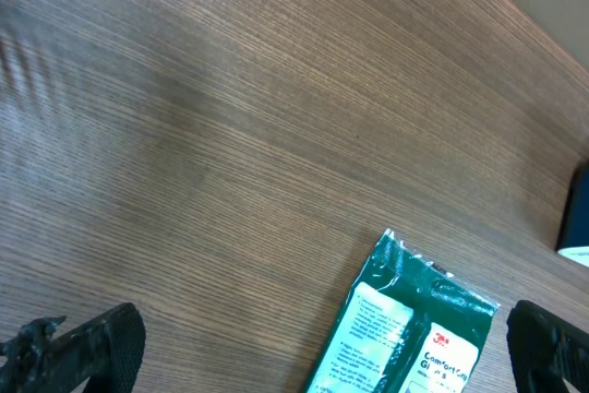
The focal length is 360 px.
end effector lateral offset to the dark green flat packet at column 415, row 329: right 68mm
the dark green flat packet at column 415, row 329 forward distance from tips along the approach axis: 132mm
